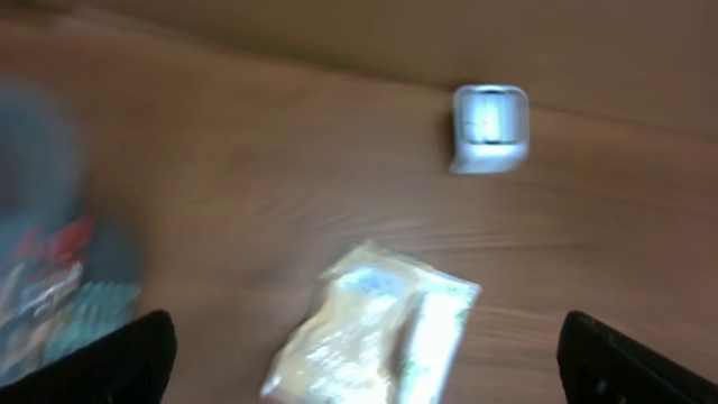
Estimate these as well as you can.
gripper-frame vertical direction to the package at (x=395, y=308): Down.
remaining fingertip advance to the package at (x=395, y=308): 0.315 m.
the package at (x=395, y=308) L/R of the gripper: Right.
